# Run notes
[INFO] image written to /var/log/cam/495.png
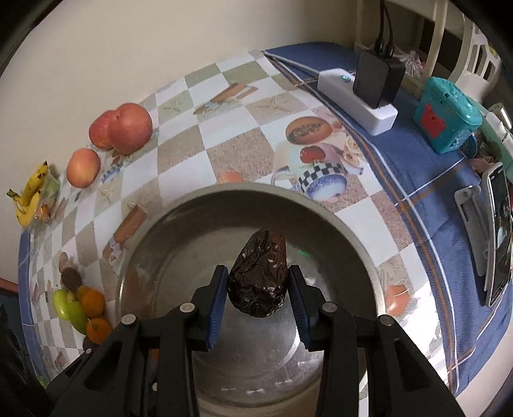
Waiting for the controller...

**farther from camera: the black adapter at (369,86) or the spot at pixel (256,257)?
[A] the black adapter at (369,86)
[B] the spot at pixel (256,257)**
[A] the black adapter at (369,86)

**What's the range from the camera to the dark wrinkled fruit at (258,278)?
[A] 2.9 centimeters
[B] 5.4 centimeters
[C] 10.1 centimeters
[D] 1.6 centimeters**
[C] 10.1 centimeters

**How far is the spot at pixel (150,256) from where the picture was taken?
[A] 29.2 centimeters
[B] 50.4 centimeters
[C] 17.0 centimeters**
[C] 17.0 centimeters

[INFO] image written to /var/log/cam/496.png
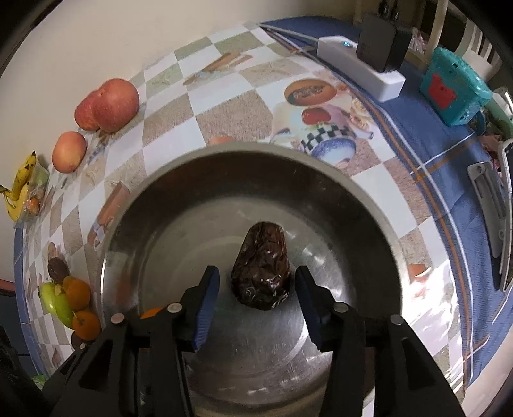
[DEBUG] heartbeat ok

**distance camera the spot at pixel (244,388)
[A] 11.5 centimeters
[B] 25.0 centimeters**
[A] 11.5 centimeters

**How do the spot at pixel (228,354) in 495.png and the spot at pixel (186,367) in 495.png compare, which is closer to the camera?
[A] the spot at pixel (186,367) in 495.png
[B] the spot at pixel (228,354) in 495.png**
[A] the spot at pixel (186,367) in 495.png

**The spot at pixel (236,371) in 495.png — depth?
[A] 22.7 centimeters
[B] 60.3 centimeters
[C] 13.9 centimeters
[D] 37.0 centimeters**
[C] 13.9 centimeters

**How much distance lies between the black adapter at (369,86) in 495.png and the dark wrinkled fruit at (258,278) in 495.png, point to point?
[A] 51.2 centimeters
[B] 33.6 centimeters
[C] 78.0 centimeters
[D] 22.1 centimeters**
[D] 22.1 centimeters

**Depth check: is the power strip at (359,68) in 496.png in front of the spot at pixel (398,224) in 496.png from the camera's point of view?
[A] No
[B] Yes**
[A] No

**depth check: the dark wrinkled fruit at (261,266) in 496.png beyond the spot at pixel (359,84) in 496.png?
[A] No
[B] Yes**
[A] No

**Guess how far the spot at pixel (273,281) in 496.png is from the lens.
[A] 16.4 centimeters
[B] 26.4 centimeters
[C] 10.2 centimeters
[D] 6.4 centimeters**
[C] 10.2 centimeters

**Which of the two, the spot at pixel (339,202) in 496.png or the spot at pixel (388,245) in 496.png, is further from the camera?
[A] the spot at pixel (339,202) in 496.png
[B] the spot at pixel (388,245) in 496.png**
[A] the spot at pixel (339,202) in 496.png

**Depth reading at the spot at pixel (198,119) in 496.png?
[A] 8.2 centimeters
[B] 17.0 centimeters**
[B] 17.0 centimeters

